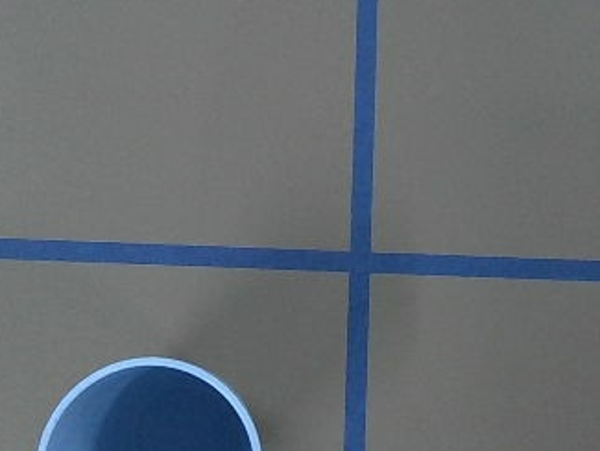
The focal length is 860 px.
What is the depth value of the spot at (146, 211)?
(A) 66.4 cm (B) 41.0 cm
B
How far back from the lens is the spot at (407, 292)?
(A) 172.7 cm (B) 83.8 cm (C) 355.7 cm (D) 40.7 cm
D
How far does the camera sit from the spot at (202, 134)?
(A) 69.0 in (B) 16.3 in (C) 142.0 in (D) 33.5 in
B
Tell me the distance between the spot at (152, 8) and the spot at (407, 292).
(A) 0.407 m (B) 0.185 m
B
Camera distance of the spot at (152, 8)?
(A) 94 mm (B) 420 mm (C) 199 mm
B
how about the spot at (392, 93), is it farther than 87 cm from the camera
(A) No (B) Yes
A
